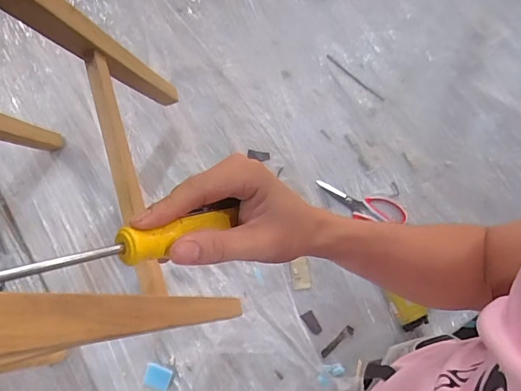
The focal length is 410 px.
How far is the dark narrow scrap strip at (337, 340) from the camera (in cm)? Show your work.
Endpoints: (322, 358), (353, 327)
Physical size ≈ 8.1 cm
Apparent size = √((353 - 322)² + (358 - 327)²) = 44 px
Distance from the camera = focal length · physical size / apparent size = 410 · 8.1 / 44 = 75.5 cm
